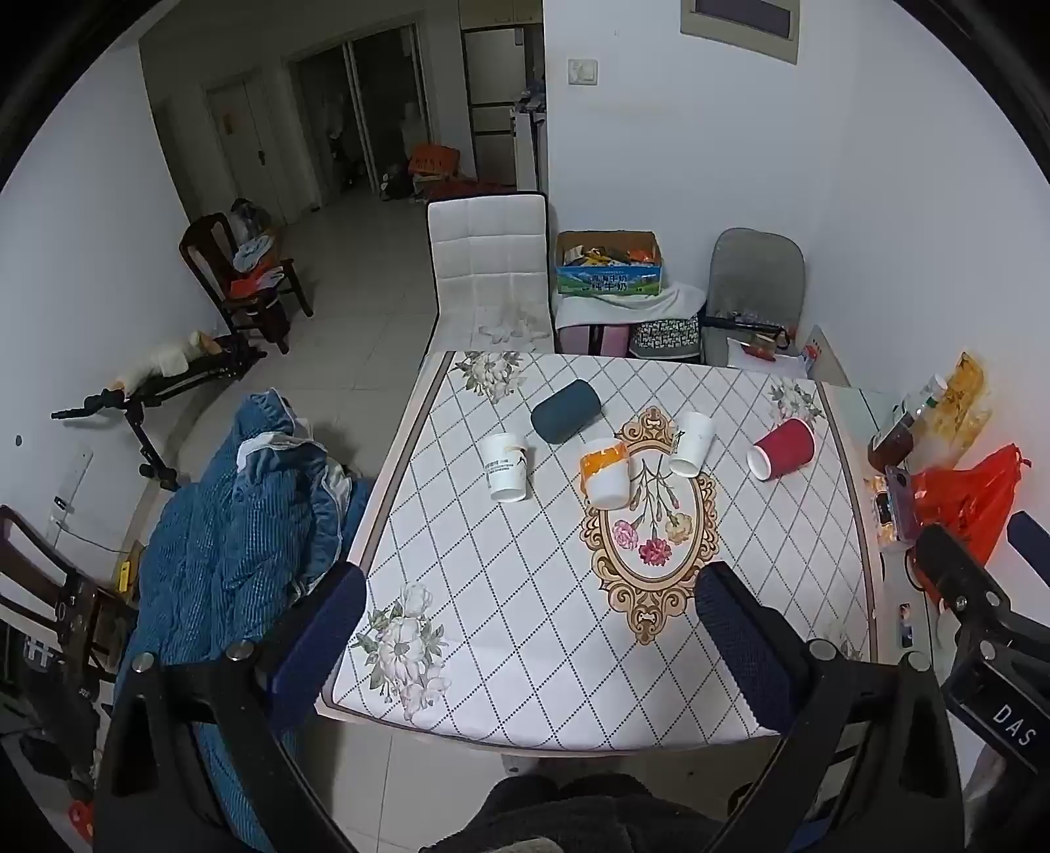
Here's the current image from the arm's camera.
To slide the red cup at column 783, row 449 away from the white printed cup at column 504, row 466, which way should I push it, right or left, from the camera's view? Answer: right
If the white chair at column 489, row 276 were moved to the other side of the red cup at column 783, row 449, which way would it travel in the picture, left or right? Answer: right
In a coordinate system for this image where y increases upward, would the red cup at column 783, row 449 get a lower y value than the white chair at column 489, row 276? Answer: yes
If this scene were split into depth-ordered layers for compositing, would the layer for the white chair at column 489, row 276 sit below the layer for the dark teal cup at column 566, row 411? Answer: yes
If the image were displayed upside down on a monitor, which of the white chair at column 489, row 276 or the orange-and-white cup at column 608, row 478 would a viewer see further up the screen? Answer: the orange-and-white cup
